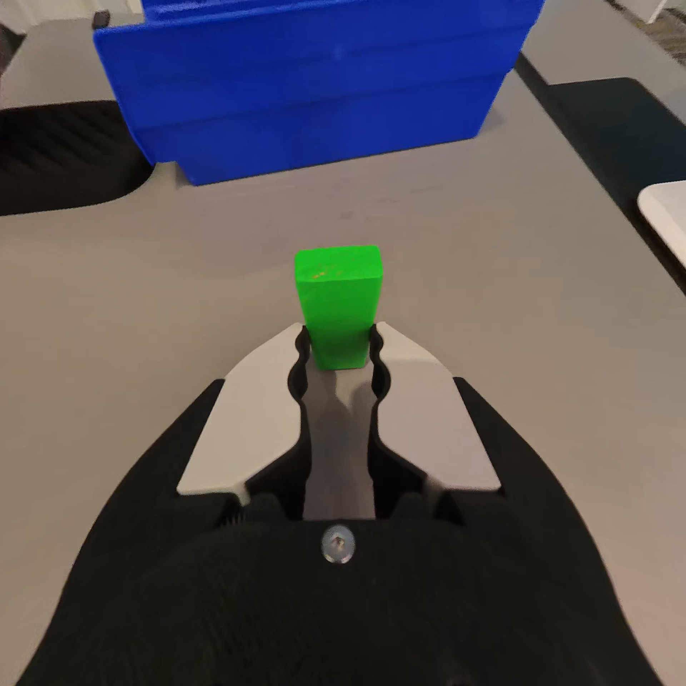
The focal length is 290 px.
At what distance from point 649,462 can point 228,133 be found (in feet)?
1.12

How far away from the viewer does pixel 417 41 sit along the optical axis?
0.622 ft

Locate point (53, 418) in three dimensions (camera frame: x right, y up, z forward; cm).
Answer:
(-17.2, -4.5, 17.1)

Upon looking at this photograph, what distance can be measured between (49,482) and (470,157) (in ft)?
1.26

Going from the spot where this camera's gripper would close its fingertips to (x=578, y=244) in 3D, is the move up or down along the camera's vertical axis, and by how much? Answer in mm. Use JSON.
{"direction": "up", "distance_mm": 68}

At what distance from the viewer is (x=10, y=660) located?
0.13 metres

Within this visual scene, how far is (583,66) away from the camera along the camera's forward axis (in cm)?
32.1

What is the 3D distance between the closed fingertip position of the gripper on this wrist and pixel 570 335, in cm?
15.6

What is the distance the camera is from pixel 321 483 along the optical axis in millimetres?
155

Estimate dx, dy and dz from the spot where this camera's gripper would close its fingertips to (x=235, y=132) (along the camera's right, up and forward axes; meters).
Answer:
(-0.080, 0.152, 0.072)

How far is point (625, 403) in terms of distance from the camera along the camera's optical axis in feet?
0.56

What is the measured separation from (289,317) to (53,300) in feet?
0.56

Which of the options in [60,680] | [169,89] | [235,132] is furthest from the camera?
[235,132]

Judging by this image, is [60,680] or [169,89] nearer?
[60,680]

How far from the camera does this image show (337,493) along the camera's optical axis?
0.15 meters

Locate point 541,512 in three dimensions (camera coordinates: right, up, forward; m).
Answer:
(0.040, -0.034, 0.059)

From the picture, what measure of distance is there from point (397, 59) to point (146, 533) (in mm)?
281

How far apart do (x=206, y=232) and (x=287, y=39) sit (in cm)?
13.4

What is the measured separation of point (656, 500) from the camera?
149 mm

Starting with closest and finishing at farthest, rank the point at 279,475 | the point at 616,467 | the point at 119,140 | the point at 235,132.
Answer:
the point at 279,475 → the point at 616,467 → the point at 235,132 → the point at 119,140

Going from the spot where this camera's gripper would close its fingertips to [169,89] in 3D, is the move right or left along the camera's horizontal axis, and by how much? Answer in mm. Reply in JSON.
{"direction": "left", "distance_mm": 109}

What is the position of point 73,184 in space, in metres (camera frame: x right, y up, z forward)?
(-0.218, 0.128, 0.233)

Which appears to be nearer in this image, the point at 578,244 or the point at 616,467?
the point at 616,467

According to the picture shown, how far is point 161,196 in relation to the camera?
248mm

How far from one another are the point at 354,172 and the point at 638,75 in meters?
0.34

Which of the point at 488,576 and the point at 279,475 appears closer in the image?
the point at 488,576

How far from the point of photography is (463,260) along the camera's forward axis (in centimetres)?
21.5
